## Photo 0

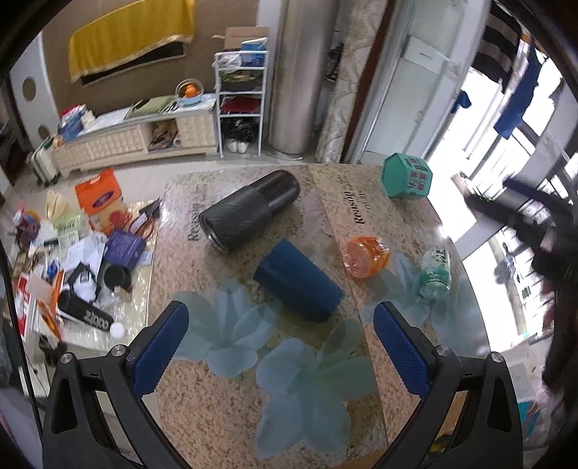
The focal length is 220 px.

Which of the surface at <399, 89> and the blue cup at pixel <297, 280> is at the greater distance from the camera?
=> The surface at <399, 89>
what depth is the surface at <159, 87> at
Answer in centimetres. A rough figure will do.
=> 131 centimetres
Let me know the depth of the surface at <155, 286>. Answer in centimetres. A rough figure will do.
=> 32 centimetres
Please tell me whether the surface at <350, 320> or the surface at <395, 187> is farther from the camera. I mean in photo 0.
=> The surface at <395, 187>
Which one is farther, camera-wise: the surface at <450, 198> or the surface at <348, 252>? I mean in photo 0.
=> The surface at <450, 198>
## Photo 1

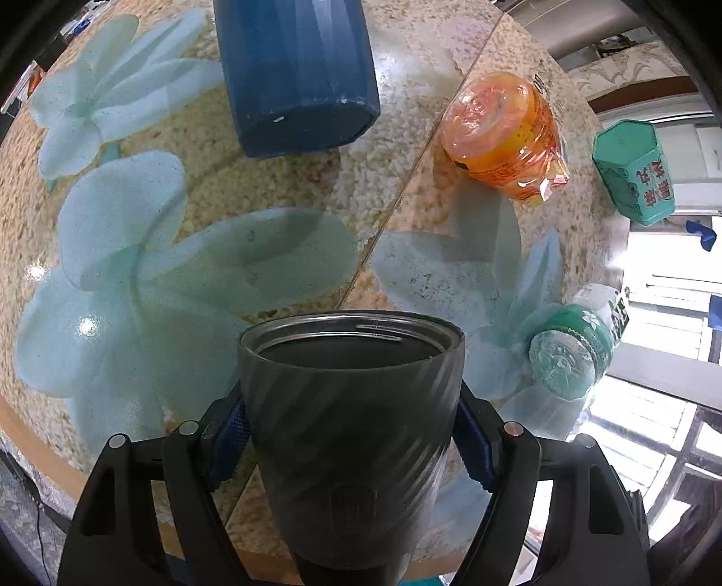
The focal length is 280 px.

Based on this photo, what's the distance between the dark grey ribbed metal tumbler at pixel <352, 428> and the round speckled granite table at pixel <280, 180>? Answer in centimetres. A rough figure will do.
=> 11 centimetres
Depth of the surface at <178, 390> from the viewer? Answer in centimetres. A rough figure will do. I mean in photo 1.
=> 12 centimetres
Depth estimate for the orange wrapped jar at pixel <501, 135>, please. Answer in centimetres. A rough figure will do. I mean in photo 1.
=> 10 centimetres
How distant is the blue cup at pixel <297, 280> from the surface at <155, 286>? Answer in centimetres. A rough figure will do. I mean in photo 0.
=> 24 centimetres
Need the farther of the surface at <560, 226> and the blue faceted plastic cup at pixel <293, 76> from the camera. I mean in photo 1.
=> The surface at <560, 226>
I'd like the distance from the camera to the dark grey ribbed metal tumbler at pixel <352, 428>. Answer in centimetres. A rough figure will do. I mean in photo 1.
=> 6 centimetres
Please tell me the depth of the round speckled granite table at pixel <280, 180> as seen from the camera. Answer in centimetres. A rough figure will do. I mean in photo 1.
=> 12 centimetres
